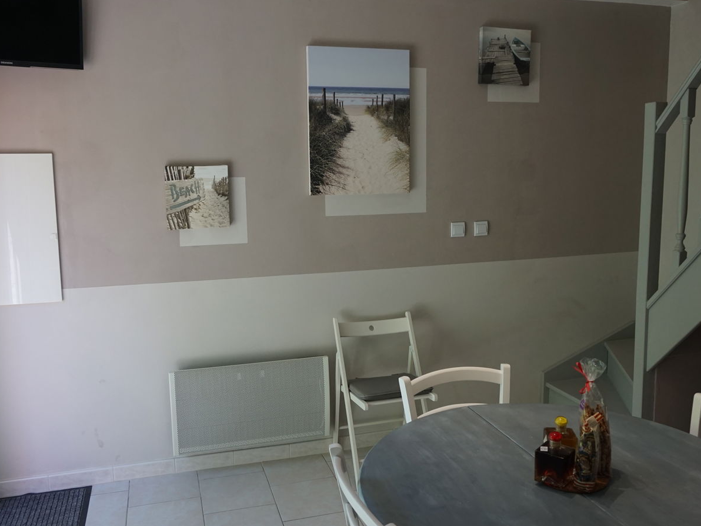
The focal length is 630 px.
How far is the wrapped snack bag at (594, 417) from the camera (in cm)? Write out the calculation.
Endpoints: (592, 358), (592, 492)
Actual span ~ 34.0 cm
Span in the image = 492 - 358 = 134 px
Depth = focal length * actual span / span in the image = 630 * 34.0 / 134 = 159.9 cm
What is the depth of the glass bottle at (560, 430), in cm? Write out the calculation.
Endpoints: (543, 439), (577, 439)
Actual span ~ 9.4 cm
Span in the image = 577 - 543 = 34 px
Depth = focal length * actual span / span in the image = 630 * 9.4 / 34 = 174.2 cm
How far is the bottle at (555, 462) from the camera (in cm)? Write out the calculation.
Endpoints: (553, 427), (553, 488)
Actual span ~ 15.5 cm
Span in the image = 488 - 427 = 61 px
Depth = focal length * actual span / span in the image = 630 * 15.5 / 61 = 160.1 cm
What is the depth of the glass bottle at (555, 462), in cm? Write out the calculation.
Endpoints: (554, 428), (554, 488)
Actual span ~ 15.4 cm
Span in the image = 488 - 428 = 60 px
Depth = focal length * actual span / span in the image = 630 * 15.4 / 60 = 161.7 cm
